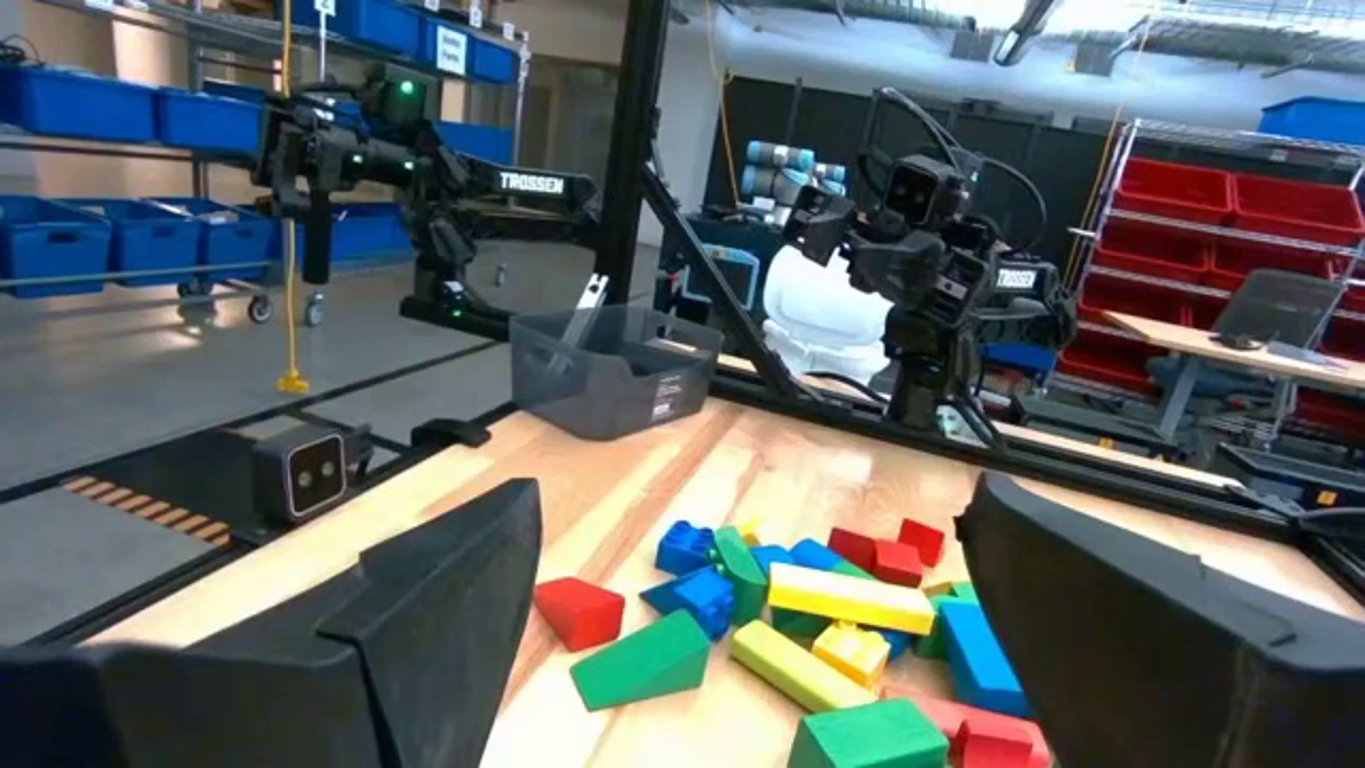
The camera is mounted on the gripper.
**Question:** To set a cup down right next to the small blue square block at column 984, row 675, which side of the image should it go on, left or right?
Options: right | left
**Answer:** right

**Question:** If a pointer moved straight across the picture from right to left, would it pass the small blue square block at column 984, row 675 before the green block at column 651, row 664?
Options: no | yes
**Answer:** yes

